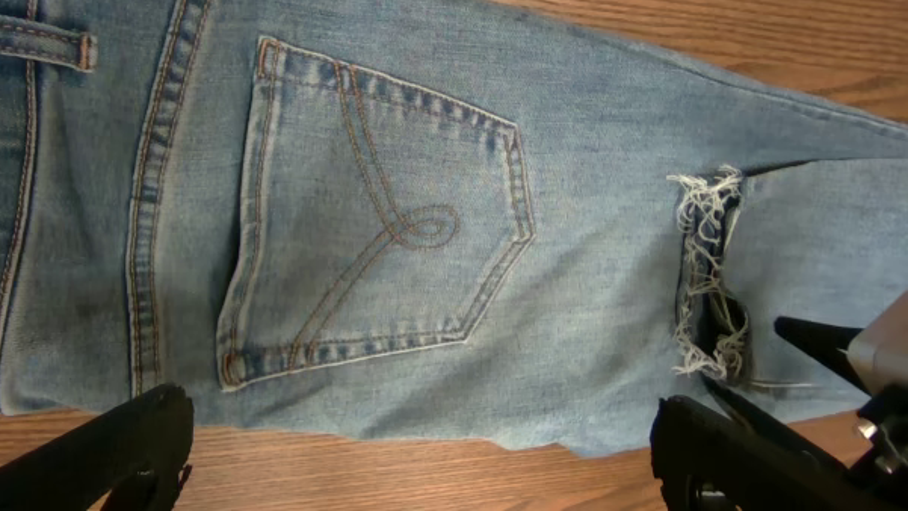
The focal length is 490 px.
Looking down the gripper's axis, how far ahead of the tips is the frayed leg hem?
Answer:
It's 18.4 centimeters.
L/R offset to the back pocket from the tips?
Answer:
That's 2.4 centimeters to the left.
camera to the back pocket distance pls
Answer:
Roughly 22.8 centimeters from the viewpoint.
